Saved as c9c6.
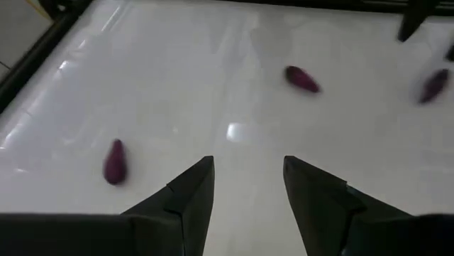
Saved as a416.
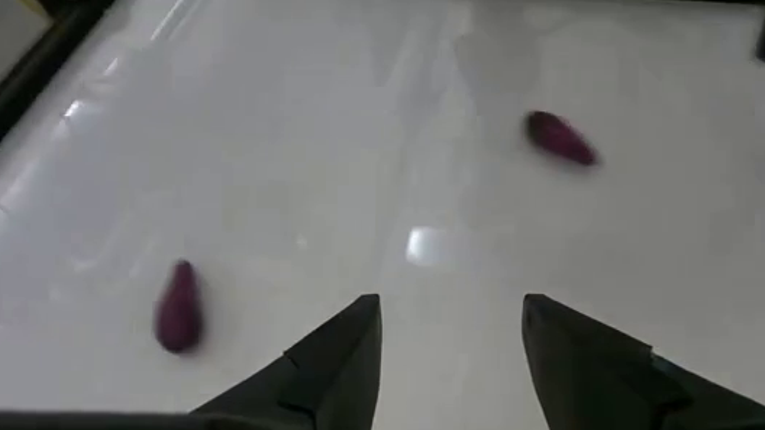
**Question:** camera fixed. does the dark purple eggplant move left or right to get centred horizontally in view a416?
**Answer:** right

